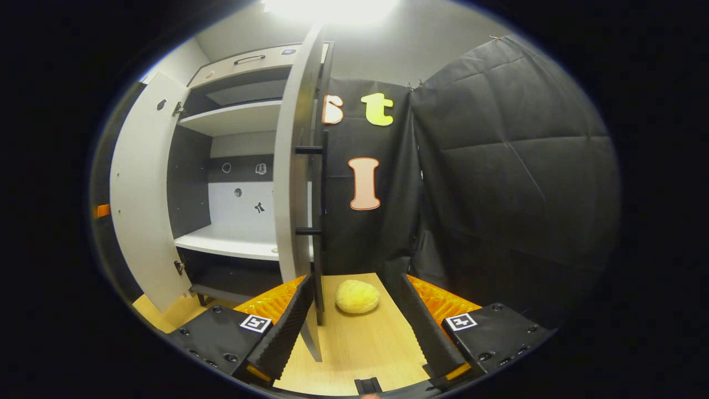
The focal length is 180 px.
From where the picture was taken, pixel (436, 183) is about 833mm away.
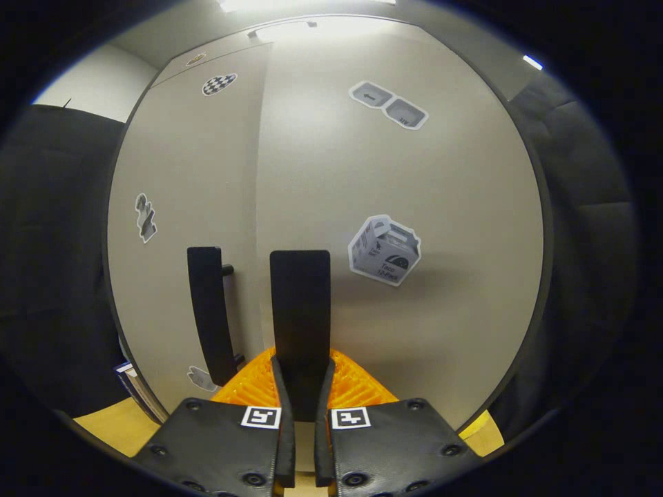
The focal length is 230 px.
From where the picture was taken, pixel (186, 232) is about 170mm away.
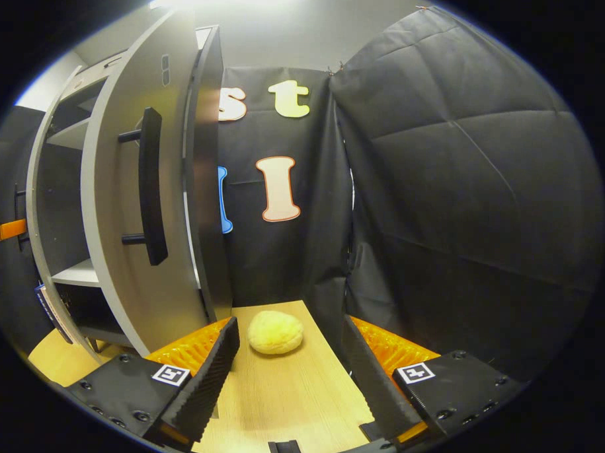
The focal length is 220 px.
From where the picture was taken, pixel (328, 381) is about 393mm away.
